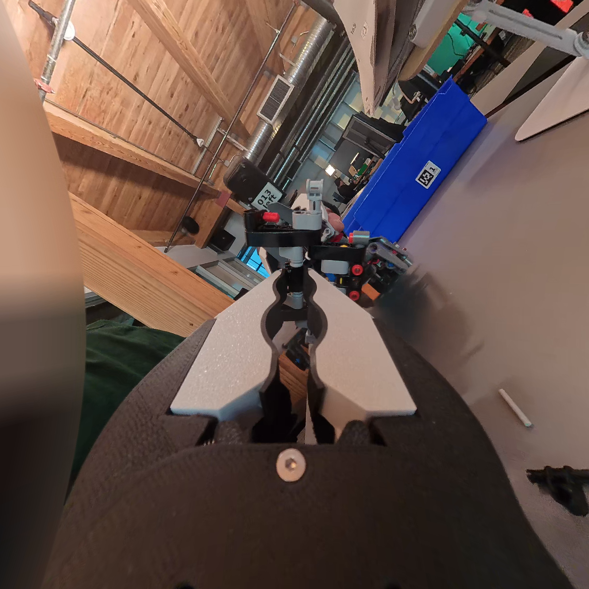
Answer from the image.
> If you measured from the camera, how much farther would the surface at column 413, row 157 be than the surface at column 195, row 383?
38.2 cm.
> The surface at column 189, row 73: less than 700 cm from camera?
Yes.
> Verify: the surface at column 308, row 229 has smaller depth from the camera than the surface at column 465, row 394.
Yes.
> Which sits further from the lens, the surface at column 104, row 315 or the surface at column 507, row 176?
The surface at column 104, row 315.
